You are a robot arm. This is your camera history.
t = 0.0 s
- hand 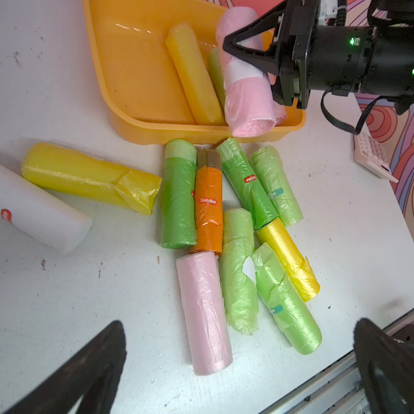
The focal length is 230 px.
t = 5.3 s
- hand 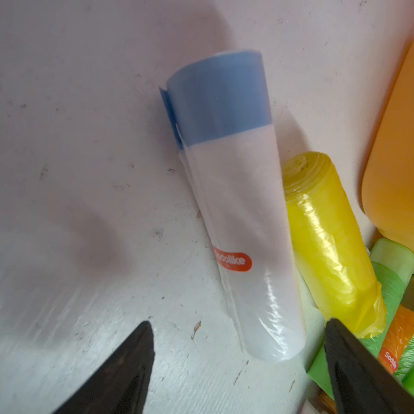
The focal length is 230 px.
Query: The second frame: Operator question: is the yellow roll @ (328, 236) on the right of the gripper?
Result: yes
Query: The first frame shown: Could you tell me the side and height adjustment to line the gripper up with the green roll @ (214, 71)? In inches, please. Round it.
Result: The offset is 2 inches to the left and 4 inches up.
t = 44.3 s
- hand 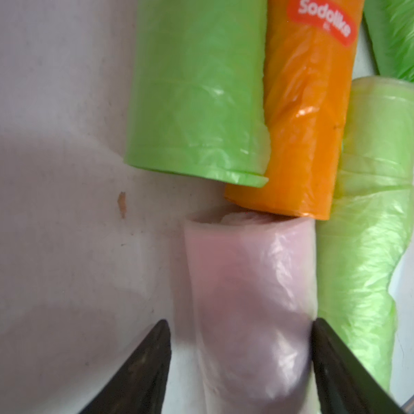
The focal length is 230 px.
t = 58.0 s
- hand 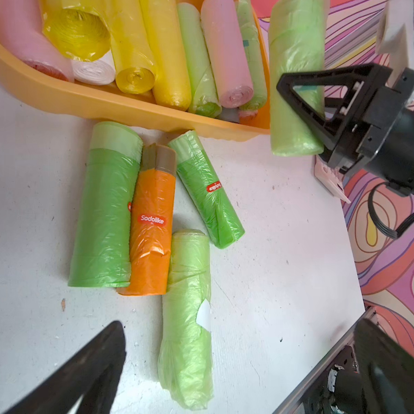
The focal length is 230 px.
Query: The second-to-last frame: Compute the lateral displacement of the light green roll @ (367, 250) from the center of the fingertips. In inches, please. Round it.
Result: Roughly 2 inches to the right for the light green roll @ (367, 250).
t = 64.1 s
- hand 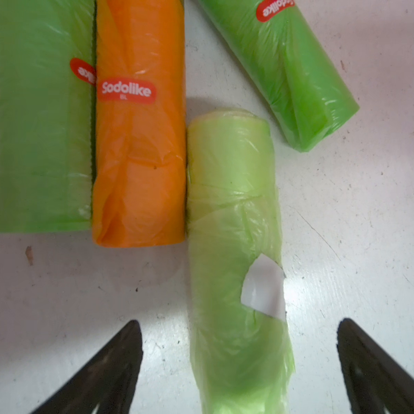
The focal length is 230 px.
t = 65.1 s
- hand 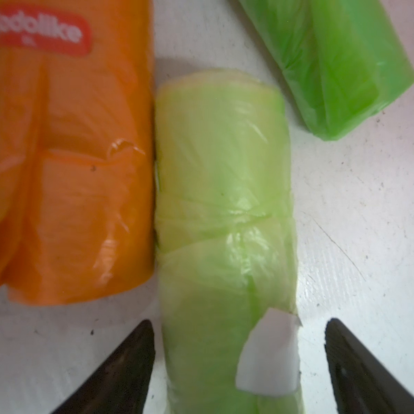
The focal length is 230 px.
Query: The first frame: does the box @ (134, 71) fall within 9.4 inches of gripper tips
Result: no
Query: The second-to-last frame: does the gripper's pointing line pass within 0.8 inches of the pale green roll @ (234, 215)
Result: no
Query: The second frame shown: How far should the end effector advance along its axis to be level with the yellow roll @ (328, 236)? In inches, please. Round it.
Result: Looks like 2 inches.
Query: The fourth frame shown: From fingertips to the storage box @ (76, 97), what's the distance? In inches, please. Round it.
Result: 8 inches in a straight line.
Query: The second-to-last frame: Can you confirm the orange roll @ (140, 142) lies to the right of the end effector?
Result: no
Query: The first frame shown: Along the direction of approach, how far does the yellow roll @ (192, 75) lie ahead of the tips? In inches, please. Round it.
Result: It's 15 inches.
